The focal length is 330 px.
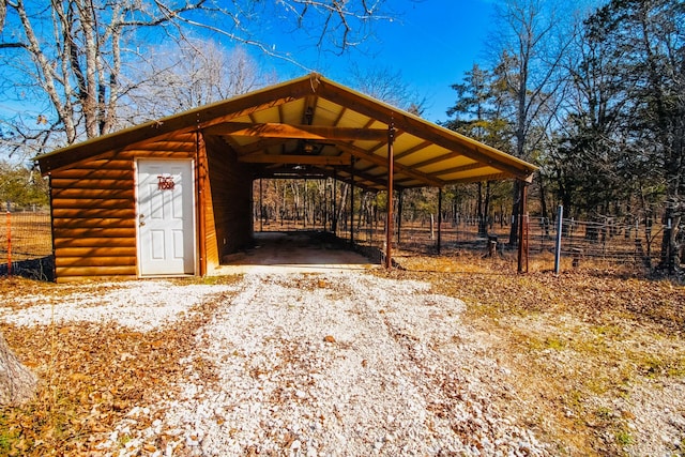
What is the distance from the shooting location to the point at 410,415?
2.35 m

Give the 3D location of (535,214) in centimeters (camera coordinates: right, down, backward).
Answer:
(1773, -128, -3000)

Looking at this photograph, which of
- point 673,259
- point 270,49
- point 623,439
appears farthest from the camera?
point 673,259

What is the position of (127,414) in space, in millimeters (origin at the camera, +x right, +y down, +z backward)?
(-1487, 1291, -2266)

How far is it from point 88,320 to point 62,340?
26.5 inches

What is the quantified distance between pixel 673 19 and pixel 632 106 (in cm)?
271

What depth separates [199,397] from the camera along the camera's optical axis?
2.51m

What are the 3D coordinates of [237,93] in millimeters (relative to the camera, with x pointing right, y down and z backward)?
(-5926, -7580, -18375)

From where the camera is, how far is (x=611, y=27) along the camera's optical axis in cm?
1108

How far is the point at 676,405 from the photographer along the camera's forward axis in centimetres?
261

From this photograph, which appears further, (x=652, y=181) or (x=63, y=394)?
(x=652, y=181)

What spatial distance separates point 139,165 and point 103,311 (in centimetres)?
298

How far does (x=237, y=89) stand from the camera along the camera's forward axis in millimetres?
18438

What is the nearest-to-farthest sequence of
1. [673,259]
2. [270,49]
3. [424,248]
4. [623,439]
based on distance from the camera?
1. [623,439]
2. [270,49]
3. [673,259]
4. [424,248]

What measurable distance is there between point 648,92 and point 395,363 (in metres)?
11.3

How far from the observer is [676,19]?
28.2ft

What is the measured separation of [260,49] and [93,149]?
447 centimetres

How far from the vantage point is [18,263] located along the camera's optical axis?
7.75 meters

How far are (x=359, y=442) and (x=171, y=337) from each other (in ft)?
8.24

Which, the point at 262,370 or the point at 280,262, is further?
the point at 280,262

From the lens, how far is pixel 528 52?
14680 mm

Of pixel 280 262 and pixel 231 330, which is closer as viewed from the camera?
pixel 231 330

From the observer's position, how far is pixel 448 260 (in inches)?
380
